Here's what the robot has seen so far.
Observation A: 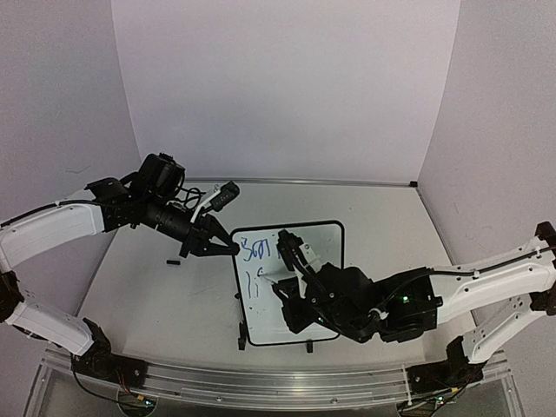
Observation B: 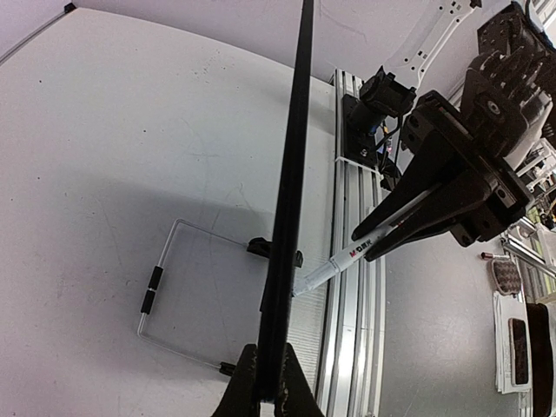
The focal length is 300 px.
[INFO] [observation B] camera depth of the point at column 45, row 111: 37.0 cm
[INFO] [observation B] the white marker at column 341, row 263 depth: 15.6 cm
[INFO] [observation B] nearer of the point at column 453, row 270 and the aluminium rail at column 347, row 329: the aluminium rail at column 347, row 329
